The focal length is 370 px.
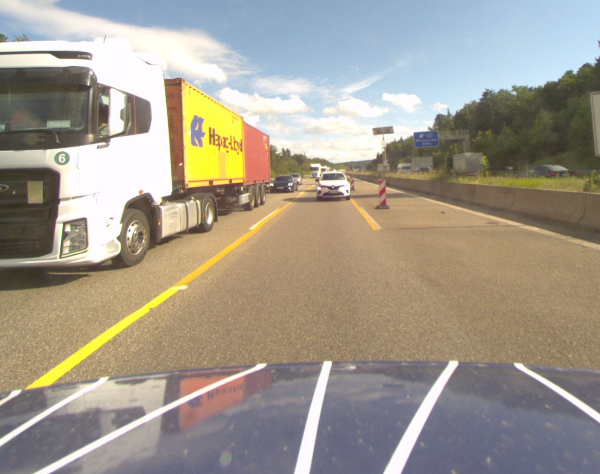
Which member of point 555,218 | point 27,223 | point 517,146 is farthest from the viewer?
point 517,146

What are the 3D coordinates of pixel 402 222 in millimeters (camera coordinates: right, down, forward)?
(3220, -457, 11477)

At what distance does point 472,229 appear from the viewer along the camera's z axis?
9630 millimetres

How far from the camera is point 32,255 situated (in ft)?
18.1

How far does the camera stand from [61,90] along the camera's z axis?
533 cm

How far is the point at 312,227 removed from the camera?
1130 centimetres

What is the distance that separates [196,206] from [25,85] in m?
4.69

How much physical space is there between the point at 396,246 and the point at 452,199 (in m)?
11.5

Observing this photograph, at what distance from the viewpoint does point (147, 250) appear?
739 cm

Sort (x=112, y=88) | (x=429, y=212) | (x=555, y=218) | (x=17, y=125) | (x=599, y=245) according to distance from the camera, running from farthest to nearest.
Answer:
(x=429, y=212) → (x=555, y=218) → (x=599, y=245) → (x=17, y=125) → (x=112, y=88)

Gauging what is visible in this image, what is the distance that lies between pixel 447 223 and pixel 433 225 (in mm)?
723

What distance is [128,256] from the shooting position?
6730mm

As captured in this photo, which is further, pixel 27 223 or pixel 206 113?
pixel 206 113

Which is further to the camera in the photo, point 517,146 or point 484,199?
point 517,146

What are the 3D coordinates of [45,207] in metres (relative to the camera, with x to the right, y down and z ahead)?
(-3.48, -0.43, 5.41)

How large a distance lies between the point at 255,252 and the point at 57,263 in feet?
11.9

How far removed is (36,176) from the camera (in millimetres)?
5335

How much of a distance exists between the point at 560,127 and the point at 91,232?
6552cm

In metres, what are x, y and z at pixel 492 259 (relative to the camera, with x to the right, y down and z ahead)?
(3.43, 0.39, 6.51)

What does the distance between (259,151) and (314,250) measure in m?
10.4

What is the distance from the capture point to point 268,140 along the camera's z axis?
64.6 ft

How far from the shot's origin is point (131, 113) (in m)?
6.31

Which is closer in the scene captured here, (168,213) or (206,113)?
(168,213)
